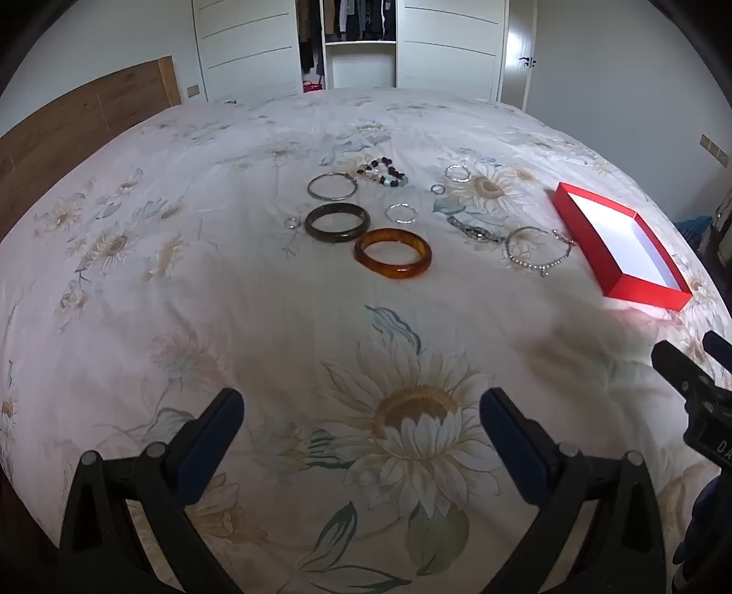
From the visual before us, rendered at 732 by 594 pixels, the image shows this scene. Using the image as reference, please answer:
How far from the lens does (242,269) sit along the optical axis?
0.865 feet

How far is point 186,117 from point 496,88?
211.4cm

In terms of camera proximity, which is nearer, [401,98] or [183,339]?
[183,339]

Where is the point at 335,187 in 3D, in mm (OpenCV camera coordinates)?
(-38, -170, 368)

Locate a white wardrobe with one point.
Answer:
(357, 46)

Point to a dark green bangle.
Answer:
(337, 223)

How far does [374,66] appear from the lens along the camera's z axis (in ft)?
5.76

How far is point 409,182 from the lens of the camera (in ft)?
1.23

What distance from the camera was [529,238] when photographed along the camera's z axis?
0.29 m

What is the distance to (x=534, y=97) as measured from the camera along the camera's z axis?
1.91 m

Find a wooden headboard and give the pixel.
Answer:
(68, 133)

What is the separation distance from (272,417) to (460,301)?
0.18 m

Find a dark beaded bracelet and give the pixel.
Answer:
(383, 172)

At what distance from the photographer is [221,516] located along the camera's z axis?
0.13m

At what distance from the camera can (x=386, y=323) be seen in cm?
21.9

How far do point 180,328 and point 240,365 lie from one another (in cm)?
8.3

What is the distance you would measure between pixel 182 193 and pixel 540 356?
0.56 m

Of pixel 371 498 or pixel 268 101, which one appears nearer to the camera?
pixel 371 498

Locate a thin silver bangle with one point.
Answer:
(332,186)

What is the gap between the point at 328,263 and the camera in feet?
0.87

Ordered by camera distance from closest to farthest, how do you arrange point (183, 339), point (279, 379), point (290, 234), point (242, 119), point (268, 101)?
point (279, 379) → point (183, 339) → point (290, 234) → point (242, 119) → point (268, 101)

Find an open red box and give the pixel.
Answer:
(618,244)

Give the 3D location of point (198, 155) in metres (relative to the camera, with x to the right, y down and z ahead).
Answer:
(-0.383, -0.356, 0.502)
